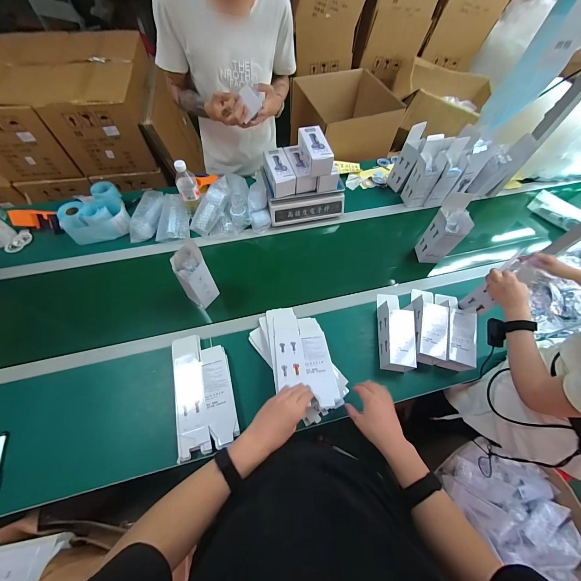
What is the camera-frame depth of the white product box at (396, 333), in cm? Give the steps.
Opposite edges: (394, 295), (398, 371)
Physical span across the view ≈ 22.5 cm
Span in the image = √((398 − 394)² + (371 − 295)²) = 76 px
Focal length ≈ 260 px
Depth = focal length × physical span / span in the image = 260 × 22.5 / 76 = 77.0 cm
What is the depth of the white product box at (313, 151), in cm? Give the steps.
Opposite edges: (305, 126), (326, 175)
Physical span across the view ≈ 17.4 cm
Span in the image = √((326 − 305)² + (175 − 126)²) = 53 px
Depth = focal length × physical span / span in the image = 260 × 17.4 / 53 = 85.4 cm
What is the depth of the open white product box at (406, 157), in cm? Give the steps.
Opposite edges: (425, 121), (392, 190)
Physical span across the view ≈ 30.3 cm
Span in the image = √((425 − 392)² + (190 − 121)²) = 76 px
Depth = focal length × physical span / span in the image = 260 × 30.3 / 76 = 103.7 cm
